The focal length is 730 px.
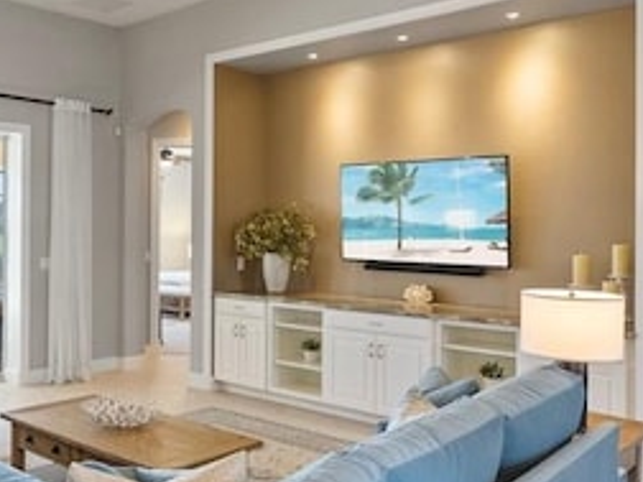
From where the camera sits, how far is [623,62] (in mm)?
4957

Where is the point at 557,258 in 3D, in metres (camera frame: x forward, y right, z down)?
(5.26, 1.52, 0.11)

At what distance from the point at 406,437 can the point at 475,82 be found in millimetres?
4100

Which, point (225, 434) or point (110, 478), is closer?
point (110, 478)

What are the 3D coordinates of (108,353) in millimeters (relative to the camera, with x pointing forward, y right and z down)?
(6750, -2070, 1075)

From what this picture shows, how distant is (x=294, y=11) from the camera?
5624mm

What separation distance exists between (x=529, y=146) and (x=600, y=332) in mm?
2656

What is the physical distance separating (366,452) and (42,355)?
5.19 metres

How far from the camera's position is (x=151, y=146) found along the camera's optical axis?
7312 mm

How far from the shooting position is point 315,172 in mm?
6351

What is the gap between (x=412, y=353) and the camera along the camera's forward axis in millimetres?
5130

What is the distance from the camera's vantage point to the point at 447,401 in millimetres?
2733

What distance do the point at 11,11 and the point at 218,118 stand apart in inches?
79.5

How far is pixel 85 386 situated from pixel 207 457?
11.4 ft

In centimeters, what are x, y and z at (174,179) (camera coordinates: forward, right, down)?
(1131, -238, -98)

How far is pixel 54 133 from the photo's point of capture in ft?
20.5

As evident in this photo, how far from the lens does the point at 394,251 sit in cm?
582

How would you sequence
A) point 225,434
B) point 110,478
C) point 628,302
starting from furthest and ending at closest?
point 628,302 → point 225,434 → point 110,478

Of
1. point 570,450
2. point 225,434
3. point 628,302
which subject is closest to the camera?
point 570,450

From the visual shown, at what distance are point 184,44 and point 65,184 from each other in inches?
64.9

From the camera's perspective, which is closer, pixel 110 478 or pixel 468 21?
pixel 110 478

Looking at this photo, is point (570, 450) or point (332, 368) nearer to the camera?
point (570, 450)

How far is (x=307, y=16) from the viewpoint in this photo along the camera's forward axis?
5544 mm
